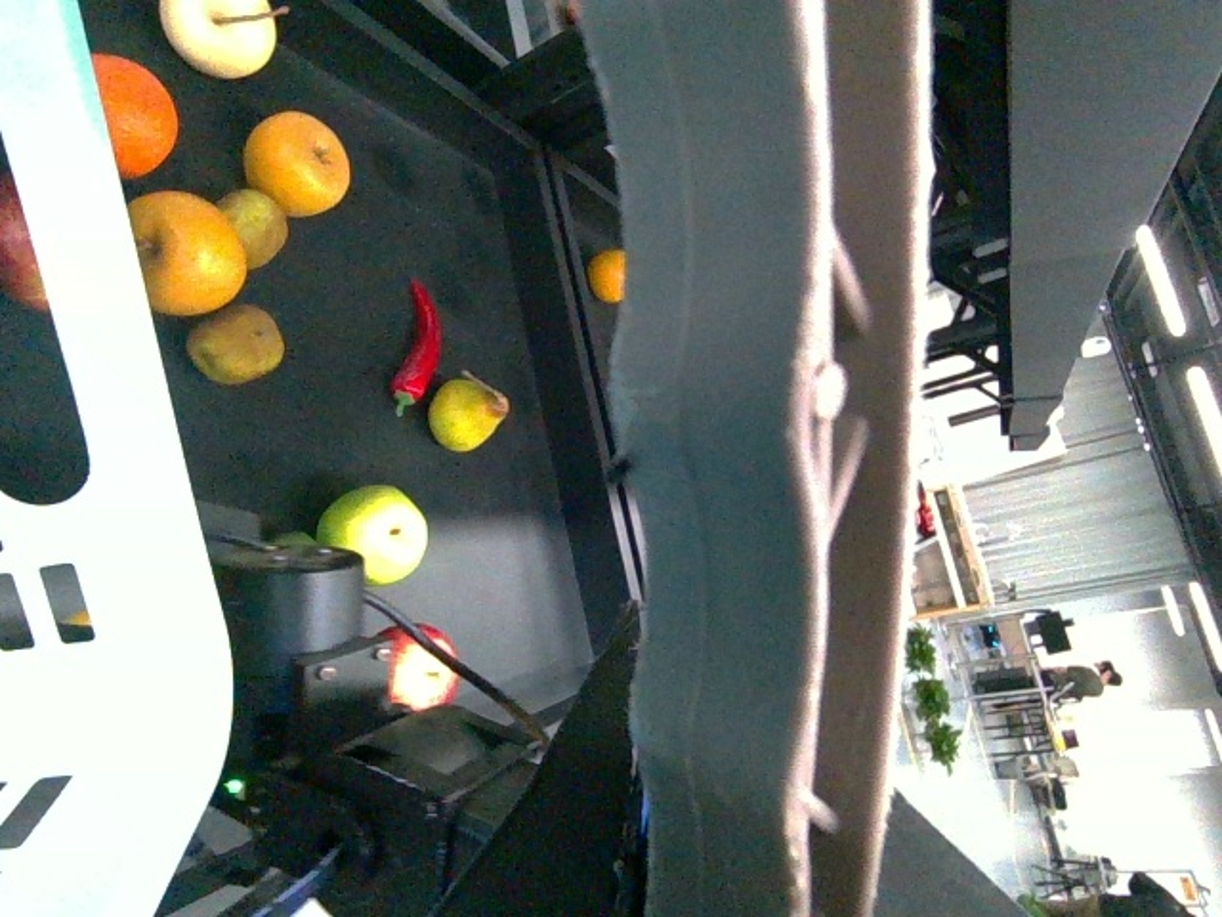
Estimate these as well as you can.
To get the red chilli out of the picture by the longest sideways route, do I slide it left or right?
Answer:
right
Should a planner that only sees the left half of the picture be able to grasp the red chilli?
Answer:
yes
